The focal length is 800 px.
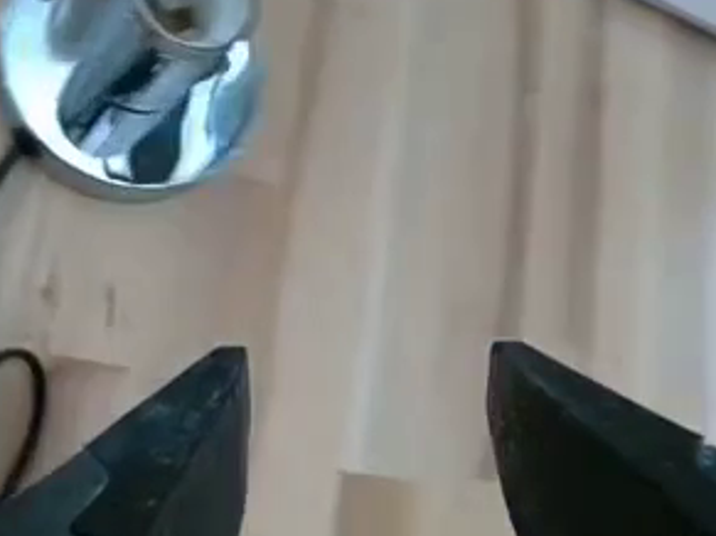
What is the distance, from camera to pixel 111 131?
277mm

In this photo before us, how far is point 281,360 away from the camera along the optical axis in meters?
0.321

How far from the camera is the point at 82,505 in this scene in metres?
0.064

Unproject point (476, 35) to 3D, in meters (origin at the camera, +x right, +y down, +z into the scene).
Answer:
(0.057, -0.114, 0.396)

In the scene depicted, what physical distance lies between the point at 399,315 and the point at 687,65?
25.4 centimetres

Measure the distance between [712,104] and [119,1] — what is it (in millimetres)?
365

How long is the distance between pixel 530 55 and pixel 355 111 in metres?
0.113

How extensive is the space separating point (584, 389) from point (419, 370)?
0.877 feet

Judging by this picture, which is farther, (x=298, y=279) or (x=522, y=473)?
(x=298, y=279)

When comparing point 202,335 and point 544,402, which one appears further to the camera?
point 202,335

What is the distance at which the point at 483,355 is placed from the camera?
0.373 metres

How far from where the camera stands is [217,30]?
247 millimetres

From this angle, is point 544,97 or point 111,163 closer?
point 111,163

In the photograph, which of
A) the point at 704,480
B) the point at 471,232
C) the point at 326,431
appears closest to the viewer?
the point at 704,480

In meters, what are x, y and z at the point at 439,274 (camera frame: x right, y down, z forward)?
(0.036, 0.003, 0.366)

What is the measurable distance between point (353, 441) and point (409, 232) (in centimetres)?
9.5

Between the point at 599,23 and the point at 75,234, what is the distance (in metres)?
0.305

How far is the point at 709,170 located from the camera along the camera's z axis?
47.2 cm

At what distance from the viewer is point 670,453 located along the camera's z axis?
0.238 feet

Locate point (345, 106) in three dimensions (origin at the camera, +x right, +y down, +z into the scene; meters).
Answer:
(-0.006, -0.071, 0.352)

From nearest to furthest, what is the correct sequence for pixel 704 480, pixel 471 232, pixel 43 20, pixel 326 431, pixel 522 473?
pixel 704 480 → pixel 522 473 → pixel 43 20 → pixel 326 431 → pixel 471 232

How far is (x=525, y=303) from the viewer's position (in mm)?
389

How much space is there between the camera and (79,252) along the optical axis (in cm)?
28.6
